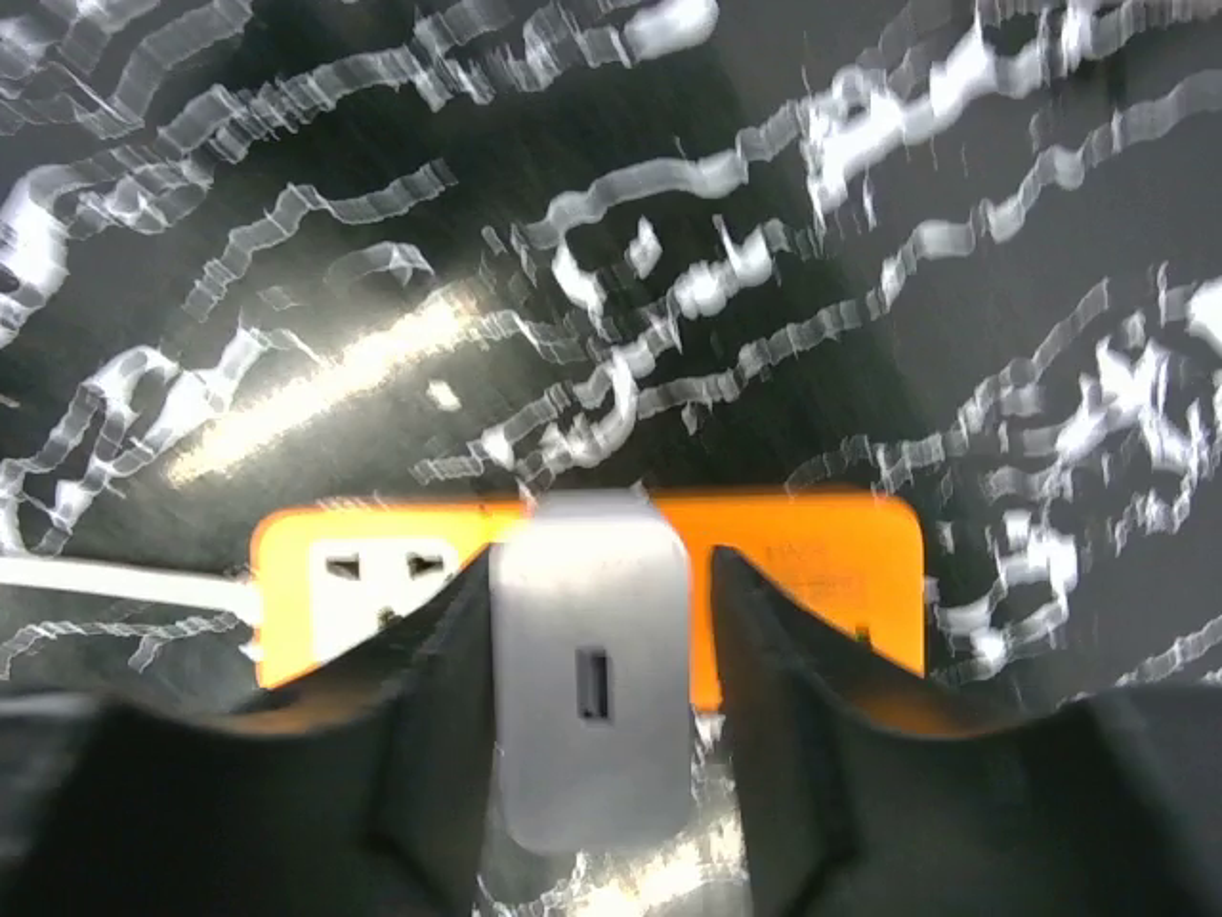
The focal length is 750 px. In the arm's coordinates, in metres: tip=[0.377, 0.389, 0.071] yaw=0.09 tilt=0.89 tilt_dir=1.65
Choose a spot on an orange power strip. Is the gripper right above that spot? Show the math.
Orange power strip: pixel (842, 549)
Where the gripper would land: (609, 564)
Error right in the image ≈ 0.055 m
Error up in the image ≈ 0.000 m
Image right, in the arm's axes = (cos(yaw), sin(yaw)) = (cos(0.09), sin(0.09)) = (0.996, 0.090)
Image up, in the arm's axes = (-sin(yaw), cos(yaw)) = (-0.090, 0.996)
Move = error right × image right + error up × image up = 0.055 × (0.996, 0.090) + 0.000 × (-0.090, 0.996) = (0.055, 0.005) m
Target = tip + move = (0.377, 0.389) + (0.055, 0.005) = (0.432, 0.394) m
Length of the move = √(0.055² + 0.005²) = 0.055 m
Lined up (within 0.02 m)? 0.055 ≥ 0.02, so no
